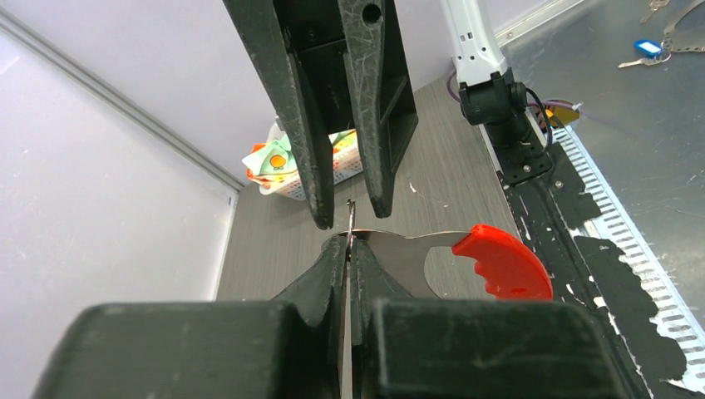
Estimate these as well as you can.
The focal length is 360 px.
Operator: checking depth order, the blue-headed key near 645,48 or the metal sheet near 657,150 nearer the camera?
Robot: the metal sheet
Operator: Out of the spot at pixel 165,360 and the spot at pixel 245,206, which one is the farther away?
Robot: the spot at pixel 245,206
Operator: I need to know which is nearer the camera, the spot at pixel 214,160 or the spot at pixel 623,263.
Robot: the spot at pixel 623,263
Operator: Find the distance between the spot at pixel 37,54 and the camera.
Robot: 77.2 cm
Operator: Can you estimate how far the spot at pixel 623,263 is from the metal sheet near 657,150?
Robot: 17.0 cm
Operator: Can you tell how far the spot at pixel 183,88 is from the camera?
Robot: 87.4 cm
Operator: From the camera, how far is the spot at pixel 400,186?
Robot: 71.6 cm
